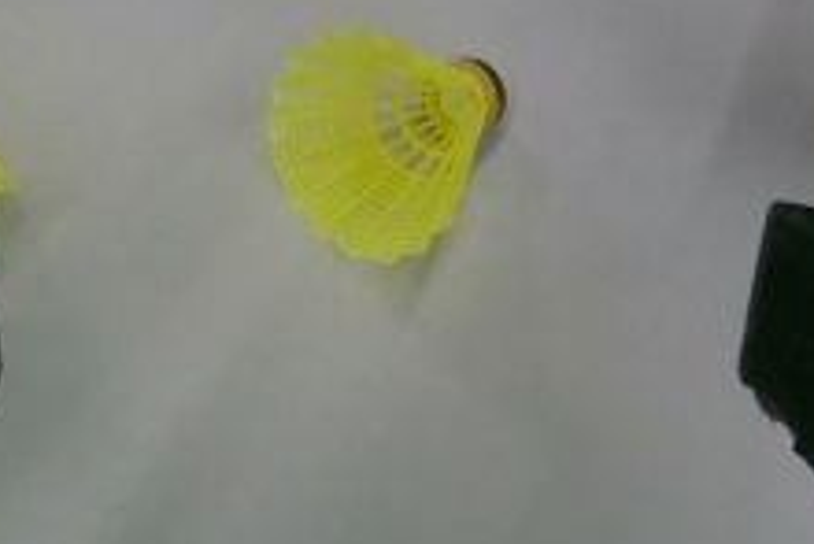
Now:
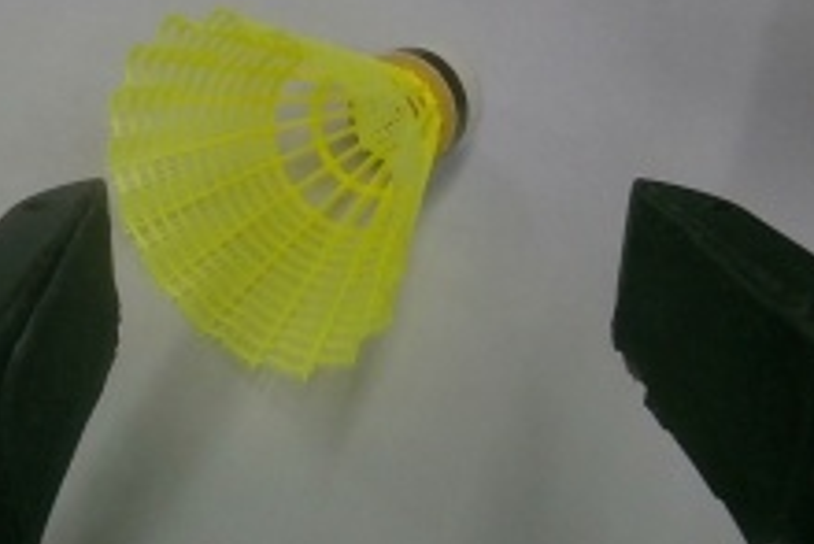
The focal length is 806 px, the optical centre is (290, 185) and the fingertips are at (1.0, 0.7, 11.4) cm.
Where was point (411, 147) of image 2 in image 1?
[465, 126]
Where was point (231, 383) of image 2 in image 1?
[340, 268]
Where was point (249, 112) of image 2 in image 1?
[361, 95]
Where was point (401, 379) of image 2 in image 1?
[453, 279]
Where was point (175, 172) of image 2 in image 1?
[309, 131]
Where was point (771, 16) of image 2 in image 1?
[751, 49]
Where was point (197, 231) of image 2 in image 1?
[320, 171]
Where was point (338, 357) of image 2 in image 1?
[417, 246]
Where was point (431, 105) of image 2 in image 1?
[480, 97]
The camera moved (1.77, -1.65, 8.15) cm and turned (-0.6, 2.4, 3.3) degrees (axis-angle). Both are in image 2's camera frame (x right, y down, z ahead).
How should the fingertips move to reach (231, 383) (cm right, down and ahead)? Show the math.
In image 1: (340, 268)
Lens distortion: small
Corrected for the turn = (340, 268) rotated by (0.6, -2.4, -3.3) degrees = (311, 257)
Parallax in y = 257 − 383 = -126 px
Pixels from centre = 257 − 185 = 72 px
Depth = (focal length × move down − pixels from centre × move ahead) / parallax = (806 × (-1.65) − 72 × 8.15) / (-126) = (-1329.9 − 586.8) / (-126) = -1916.7 / (-126) = 15.2 cm
Right of the camera = (x − centre x) × depth / focal length = (231 − 290) × 15.2 / 806 = -1.1 cm
Down from the camera = (y − centre y) × depth / focal length = (383 − 185) × 15.2 / 806 = 3.7 cm
Offset = (right, down, depth) − fingertips = (-1.1, 3.7, 15.2) − (1.0, 0.7, 11.4) = (-2.1, 3.0, 3.8) cm
Between the fingers? no
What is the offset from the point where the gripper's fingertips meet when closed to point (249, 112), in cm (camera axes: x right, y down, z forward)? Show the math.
In image 1: (361, 95)
Lens distortion: small
Corrected for the turn = (361, 95) rotated by (0.6, -2.4, -3.3) degrees = (322, 84)
Parallax in x = 322 − 249 = 73 px
Pixels from centre = 322 − 290 = 32 px
Depth = (focal length × move right − pixels from centre × move ahead) / parallax = (806 × 1.77 − 32 × 8.15) / 73 = (1426.62 − 260.8) / 73 = 1165.82 / 73 = 16.0 cm
Right of the camera = (x − centre x) × depth / focal length = (249 − 290) × 16.0 / 806 = -0.8 cm
Down from the camera = (y − centre y) × depth / focal length = (112 − 185) × 16.0 / 806 = -1.4 cm
Offset = (right, down, depth) − fingertips = (-0.8, -1.4, 16.0) − (1.0, 0.7, 11.4) = (-1.8, -2.1, 4.6) cm
Between the fingers? no
